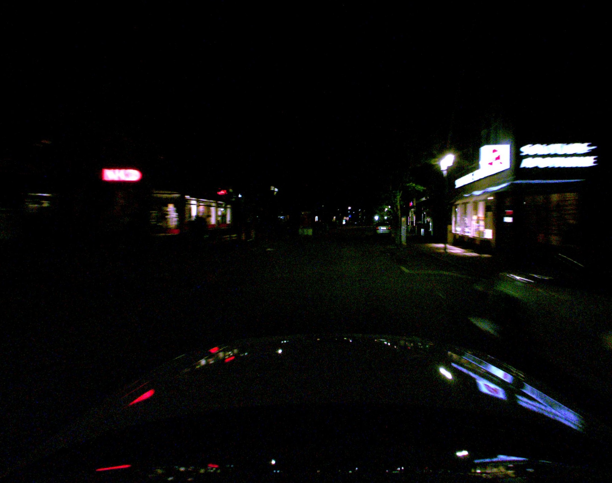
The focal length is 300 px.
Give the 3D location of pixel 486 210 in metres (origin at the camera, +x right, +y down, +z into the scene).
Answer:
(8.03, -1.32, 12.84)

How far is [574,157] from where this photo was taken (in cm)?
1012

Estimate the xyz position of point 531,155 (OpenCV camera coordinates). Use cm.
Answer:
(841, -313, 1052)

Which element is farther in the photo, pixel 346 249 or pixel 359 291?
pixel 346 249

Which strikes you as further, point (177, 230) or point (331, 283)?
point (177, 230)

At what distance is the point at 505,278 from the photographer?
368 cm

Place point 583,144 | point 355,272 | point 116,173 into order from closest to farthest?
point 355,272
point 583,144
point 116,173

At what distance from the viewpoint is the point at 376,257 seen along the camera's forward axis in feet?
41.8

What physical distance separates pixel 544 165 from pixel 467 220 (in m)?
6.26

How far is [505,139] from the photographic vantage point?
11.5 m

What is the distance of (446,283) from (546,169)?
7246 millimetres

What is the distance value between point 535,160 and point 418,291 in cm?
818

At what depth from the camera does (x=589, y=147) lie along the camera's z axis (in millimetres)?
10041

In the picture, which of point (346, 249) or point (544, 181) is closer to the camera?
point (544, 181)

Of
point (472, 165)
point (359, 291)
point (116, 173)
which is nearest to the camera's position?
point (359, 291)

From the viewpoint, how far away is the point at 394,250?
51.2ft

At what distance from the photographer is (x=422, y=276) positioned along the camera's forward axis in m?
8.22

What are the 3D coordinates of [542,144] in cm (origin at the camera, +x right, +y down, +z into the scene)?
(878, -351, 1042)

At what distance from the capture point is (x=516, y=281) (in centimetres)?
344

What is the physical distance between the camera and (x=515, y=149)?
10.6m

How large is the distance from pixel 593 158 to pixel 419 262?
716 cm

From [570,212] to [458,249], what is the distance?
5.08 metres

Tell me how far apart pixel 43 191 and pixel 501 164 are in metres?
24.3
